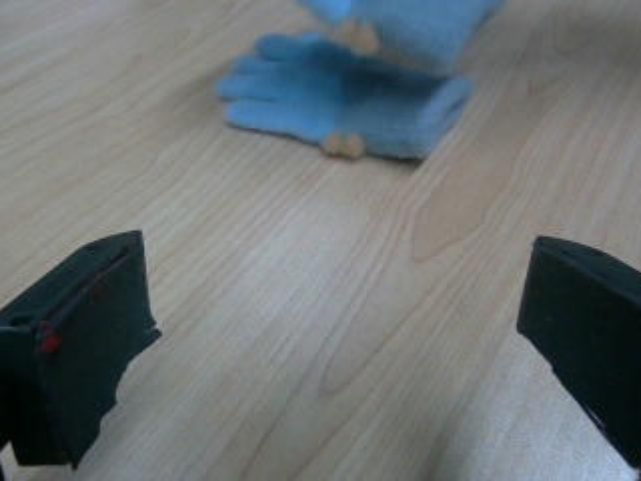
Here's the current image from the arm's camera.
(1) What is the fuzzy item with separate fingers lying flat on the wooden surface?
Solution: It is a knitted-looking glove.
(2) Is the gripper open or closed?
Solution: It is open.
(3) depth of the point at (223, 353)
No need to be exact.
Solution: Close to 14 centimetres.
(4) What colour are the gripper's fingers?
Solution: Black.
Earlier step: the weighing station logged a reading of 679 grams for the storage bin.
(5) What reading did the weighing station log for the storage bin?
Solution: The weighing station logged 679 grams for the storage bin.
